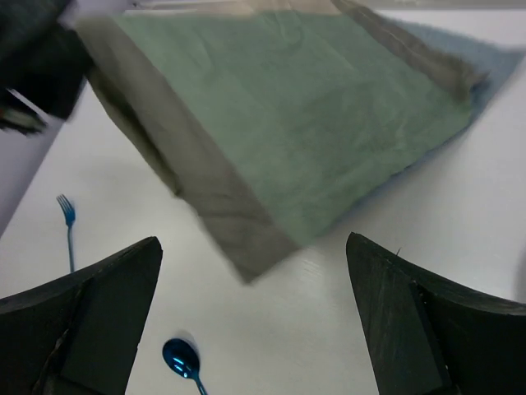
Are the gripper fingertips closer than 30 inches to the spoon? Write 1 for yes and 0 for no. 1
